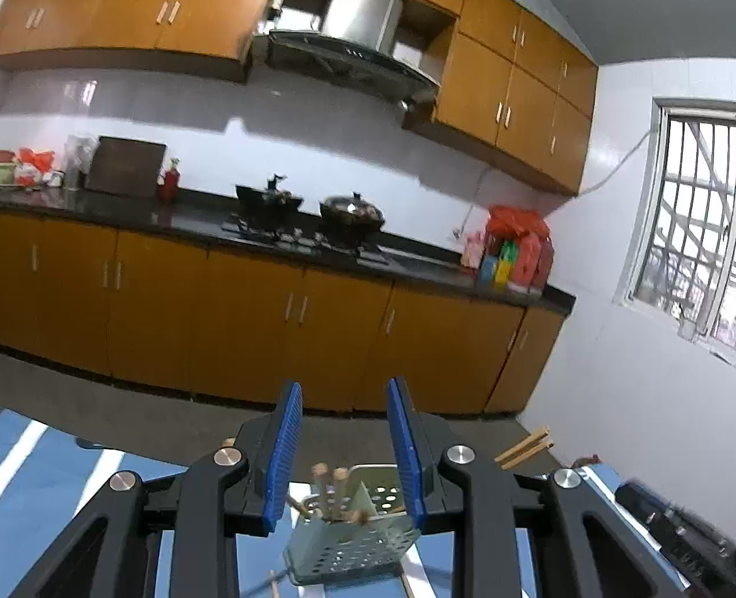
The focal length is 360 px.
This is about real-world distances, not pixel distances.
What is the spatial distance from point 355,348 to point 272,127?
117.7 cm

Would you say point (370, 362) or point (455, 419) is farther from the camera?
point (455, 419)

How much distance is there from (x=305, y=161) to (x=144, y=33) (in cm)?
106.6

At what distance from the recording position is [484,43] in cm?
142.0

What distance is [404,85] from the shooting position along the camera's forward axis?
1445mm

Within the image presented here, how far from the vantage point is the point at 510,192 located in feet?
7.08

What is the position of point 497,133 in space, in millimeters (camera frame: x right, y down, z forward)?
(679, -845, 1611)

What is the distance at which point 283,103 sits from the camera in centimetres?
159.9

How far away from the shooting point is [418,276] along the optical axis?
1.52m

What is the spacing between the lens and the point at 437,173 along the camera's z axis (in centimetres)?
197.1

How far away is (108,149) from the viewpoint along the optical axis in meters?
1.33

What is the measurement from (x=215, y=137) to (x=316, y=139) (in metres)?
0.53

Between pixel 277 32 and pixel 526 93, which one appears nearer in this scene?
pixel 277 32

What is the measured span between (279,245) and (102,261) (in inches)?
28.16

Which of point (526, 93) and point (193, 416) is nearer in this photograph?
point (193, 416)

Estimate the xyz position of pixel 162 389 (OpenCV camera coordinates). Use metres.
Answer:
(-0.924, 0.415, 1.384)

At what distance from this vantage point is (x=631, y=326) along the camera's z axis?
1465 mm

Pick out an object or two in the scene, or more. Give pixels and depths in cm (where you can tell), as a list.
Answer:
- blue-and-white striped table [19, 501]
- pale green perforated utensil holder [348, 548]: 27.8 cm
